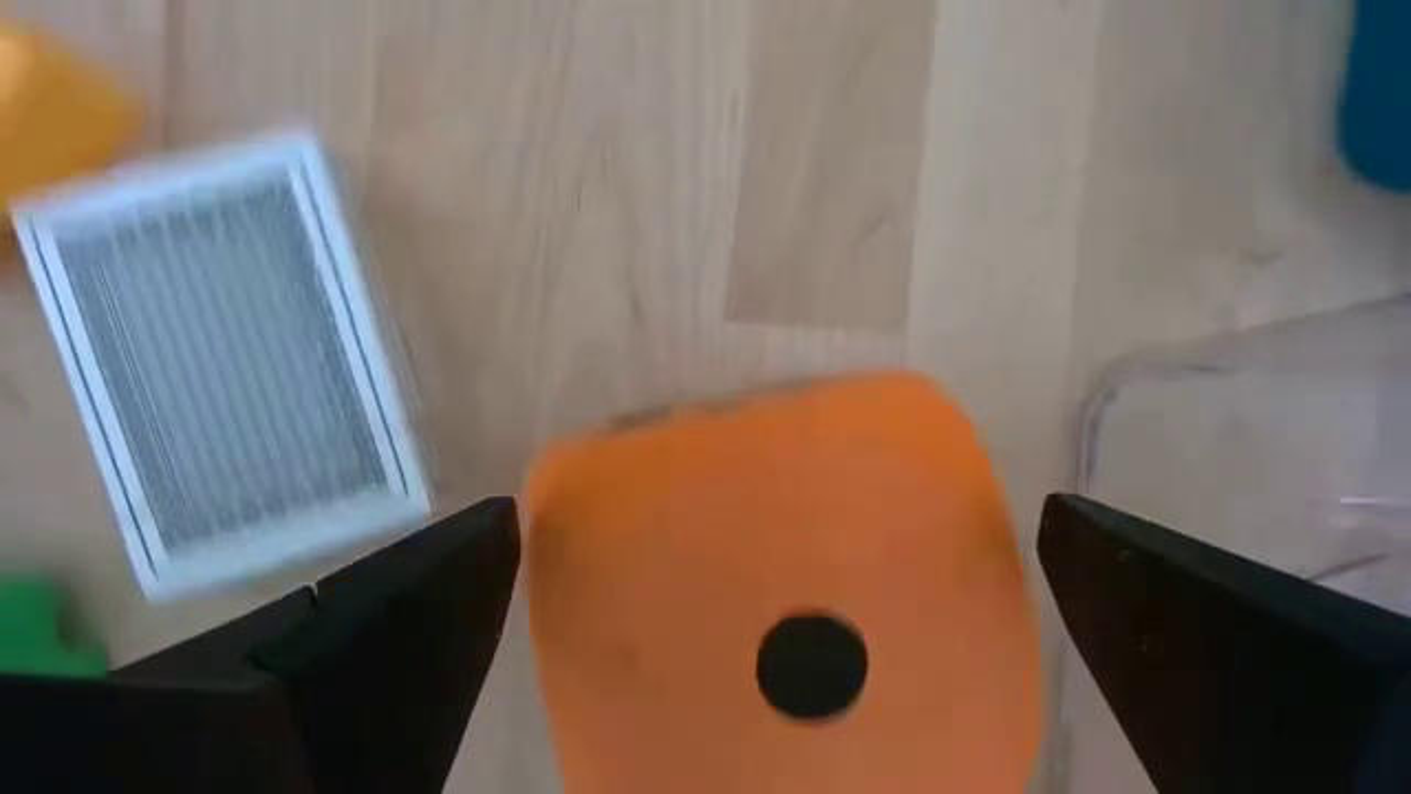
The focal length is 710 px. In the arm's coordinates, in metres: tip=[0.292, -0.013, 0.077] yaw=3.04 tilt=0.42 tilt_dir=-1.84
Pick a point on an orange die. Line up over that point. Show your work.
Orange die: at (788, 596)
Where the gripper would land: (775, 519)
Gap right in the image ≈ 0.002 m
Gap up in the image ≈ -0.012 m
Image right, in the arm's axes = (cos(yaw), sin(yaw)) = (cos(3.04), sin(3.04)) = (-0.995, 0.101)
Image up, in the arm's axes = (-sin(yaw), cos(yaw)) = (-0.101, -0.995)
Move = gap right × image right + gap up × image up = 0.002 × (-0.995, 0.101) + (-0.012) × (-0.101, -0.995) = (-0.001, 0.012) m
New position = tip + move = (0.292, -0.013) + (-0.001, 0.012) = (0.291, -0.001) m
Length of the move = √((-0.001)² + 0.012²) = 0.012 m
Lined up before moving (within 0.02 m)? 0.012 < 0.02, so yes
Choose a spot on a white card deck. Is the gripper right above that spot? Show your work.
White card deck: at (221, 387)
Where the gripper would land: (775, 519)
Gap right in the image ≈ -0.114 m
Gap up in the image ≈ 0.025 m
Image right, in the arm's axes = (cos(yaw), sin(yaw)) = (cos(3.04), sin(3.04)) = (-0.995, 0.101)
Image up, in the arm's axes = (-sin(yaw), cos(yaw)) = (-0.101, -0.995)
Move = gap right × image right + gap up × image up = -0.114 × (-0.995, 0.101) + 0.025 × (-0.101, -0.995) = (0.111, -0.036) m
New position = tip + move = (0.292, -0.013) + (0.111, -0.036) = (0.403, -0.049) m
Length of the move = √(0.111² + (-0.036)²) = 0.117 m
Lined up (within 0.02 m)? 0.117 ≥ 0.02, so no
